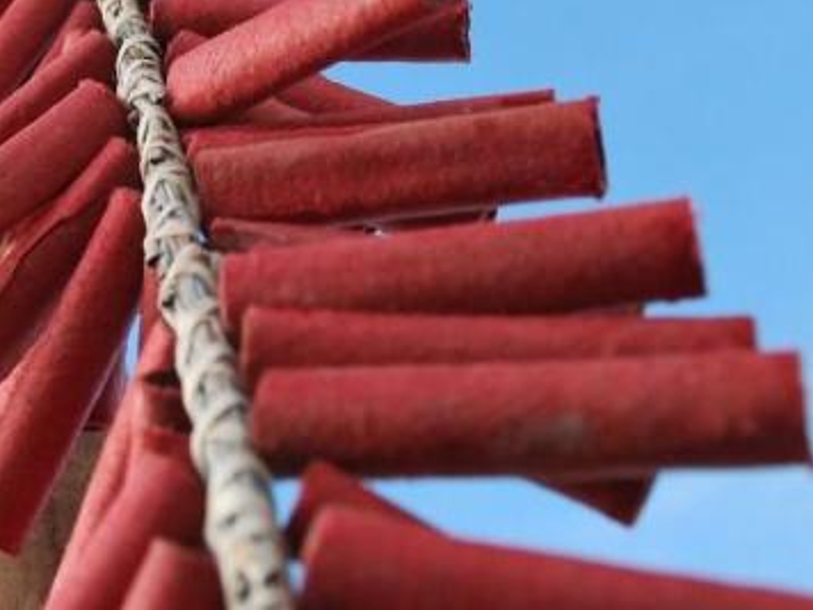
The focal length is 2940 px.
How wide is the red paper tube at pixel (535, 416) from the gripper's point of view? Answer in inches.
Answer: 0.3 inches
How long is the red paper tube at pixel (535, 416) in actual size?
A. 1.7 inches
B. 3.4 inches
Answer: A
